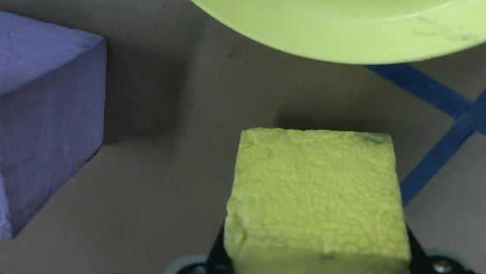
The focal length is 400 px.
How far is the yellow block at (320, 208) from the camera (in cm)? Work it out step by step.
True size ≈ 6.0 cm
Opposite edges: (226, 208), (402, 208)
Size in pixels = 402 - 226 = 176 px
Distance from the camera = focal length * true size / size in pixels = 400 * 6.0 / 176 = 13.6 cm
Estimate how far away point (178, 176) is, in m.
0.199
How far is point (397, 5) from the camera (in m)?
0.148
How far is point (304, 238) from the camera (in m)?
0.132
